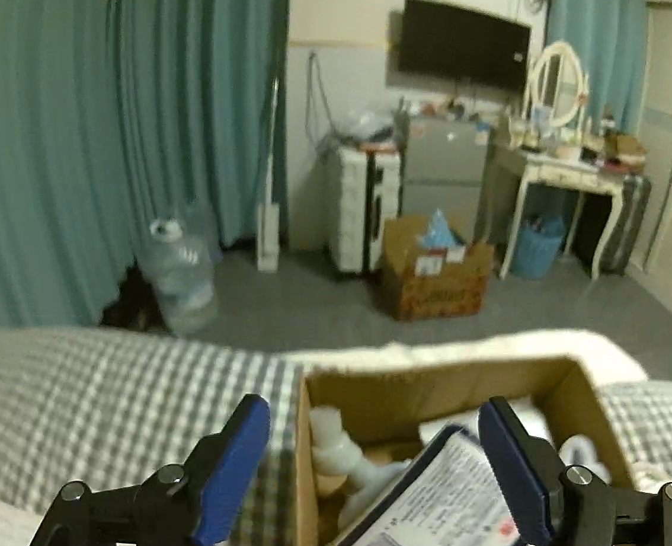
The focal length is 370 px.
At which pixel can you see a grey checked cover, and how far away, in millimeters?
(79, 401), 298 millimeters

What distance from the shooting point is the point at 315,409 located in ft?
0.76

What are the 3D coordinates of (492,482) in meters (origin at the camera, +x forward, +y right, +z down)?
(0.148, 0.077, 0.103)

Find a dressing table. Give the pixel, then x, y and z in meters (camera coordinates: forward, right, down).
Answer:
(559, 169), at (1.523, 1.088, -0.542)

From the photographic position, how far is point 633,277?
1869mm

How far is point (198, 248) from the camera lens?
1.40 m

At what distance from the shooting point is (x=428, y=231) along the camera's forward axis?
147.8 cm

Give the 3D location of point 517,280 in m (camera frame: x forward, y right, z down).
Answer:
(1.822, 0.981, 0.024)

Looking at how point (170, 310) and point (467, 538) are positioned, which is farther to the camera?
point (170, 310)

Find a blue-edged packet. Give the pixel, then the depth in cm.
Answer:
[429,532], 14.2 cm

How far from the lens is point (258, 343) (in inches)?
56.23

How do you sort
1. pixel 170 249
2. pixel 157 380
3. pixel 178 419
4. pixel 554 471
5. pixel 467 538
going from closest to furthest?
pixel 554 471 < pixel 467 538 < pixel 178 419 < pixel 157 380 < pixel 170 249

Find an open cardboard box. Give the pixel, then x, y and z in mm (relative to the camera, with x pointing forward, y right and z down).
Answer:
(438,377), at (235, 69, 71)

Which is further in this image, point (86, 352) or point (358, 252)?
point (358, 252)

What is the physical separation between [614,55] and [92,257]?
3.10 m

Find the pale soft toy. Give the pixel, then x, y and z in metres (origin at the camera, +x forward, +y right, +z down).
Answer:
(337,448), at (0.216, -0.001, 0.112)

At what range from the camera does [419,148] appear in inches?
59.19

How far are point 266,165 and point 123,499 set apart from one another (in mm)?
1908

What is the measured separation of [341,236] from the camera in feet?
5.47

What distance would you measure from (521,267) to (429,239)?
725mm

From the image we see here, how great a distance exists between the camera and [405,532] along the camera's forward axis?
14.4 cm

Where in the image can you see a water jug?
[180,276]

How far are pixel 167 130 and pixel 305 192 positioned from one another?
838 mm
